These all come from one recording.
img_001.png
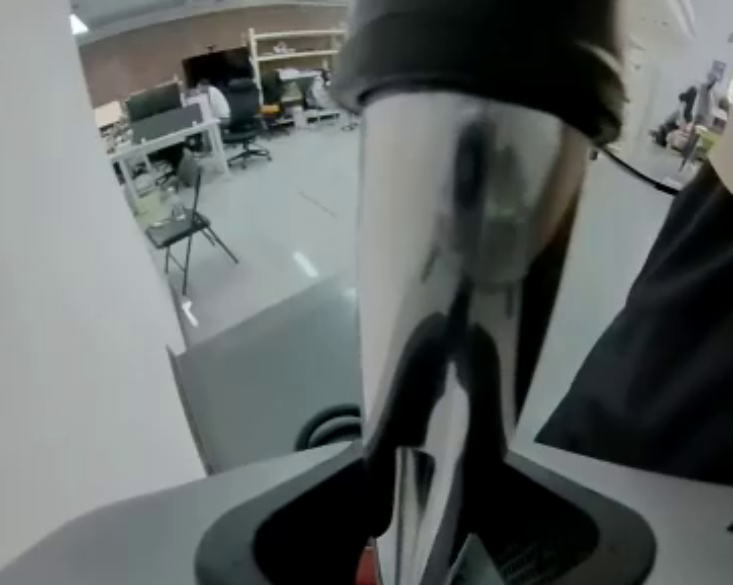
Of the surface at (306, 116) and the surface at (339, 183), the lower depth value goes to the surface at (339, 183).
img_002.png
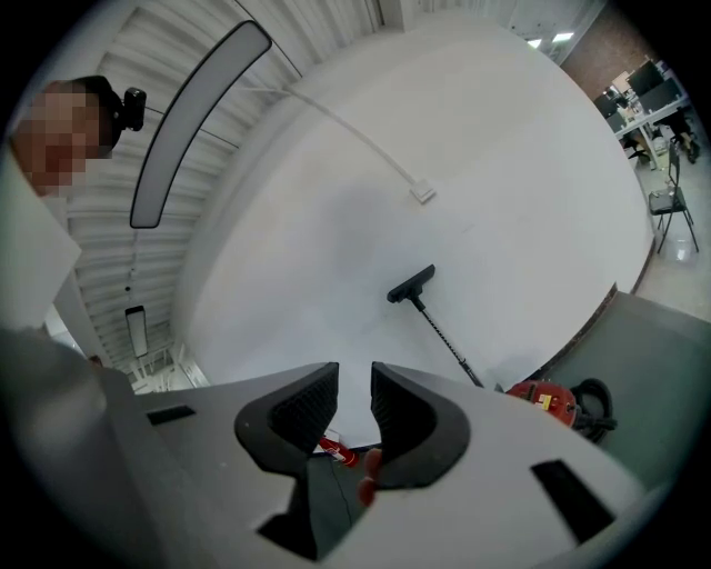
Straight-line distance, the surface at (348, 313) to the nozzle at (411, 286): 0.40 m.
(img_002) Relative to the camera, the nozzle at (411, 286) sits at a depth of 0.69 m.
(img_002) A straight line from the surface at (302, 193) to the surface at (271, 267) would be 0.50 m long.
